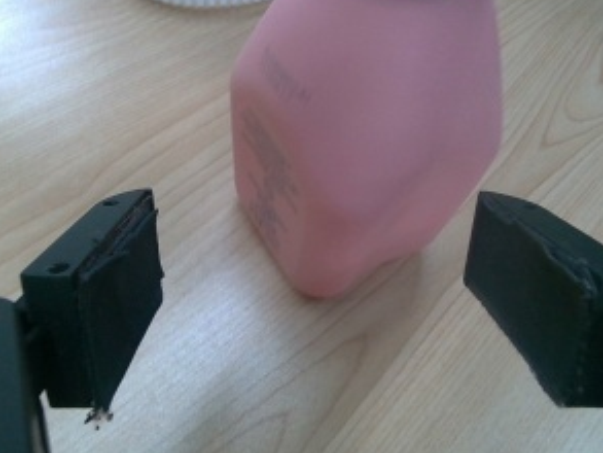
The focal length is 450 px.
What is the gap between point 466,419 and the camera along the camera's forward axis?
154 mm

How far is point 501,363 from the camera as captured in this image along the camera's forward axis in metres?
0.165

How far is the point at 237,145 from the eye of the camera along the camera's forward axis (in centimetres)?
15.3

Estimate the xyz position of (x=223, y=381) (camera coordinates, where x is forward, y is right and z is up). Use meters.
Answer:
(0.152, -0.027, -0.053)

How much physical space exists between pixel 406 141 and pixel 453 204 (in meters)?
0.049

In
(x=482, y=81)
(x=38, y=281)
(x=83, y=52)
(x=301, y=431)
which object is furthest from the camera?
(x=83, y=52)

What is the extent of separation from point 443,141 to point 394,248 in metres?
0.054

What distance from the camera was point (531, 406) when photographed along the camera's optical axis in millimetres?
158

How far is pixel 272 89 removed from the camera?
0.373ft

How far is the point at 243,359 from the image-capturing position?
6.16 inches

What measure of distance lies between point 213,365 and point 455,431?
8.5 cm

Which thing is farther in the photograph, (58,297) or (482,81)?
(482,81)

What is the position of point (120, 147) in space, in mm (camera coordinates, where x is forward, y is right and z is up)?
(200, -82, 36)

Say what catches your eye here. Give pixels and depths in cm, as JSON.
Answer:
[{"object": "pink spray bottle", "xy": [369, 132], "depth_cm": 10.5}]

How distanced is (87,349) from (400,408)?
0.114 m

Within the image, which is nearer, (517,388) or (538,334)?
(538,334)

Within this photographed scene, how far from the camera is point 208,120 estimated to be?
21.3 centimetres

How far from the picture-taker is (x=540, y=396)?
0.160 m
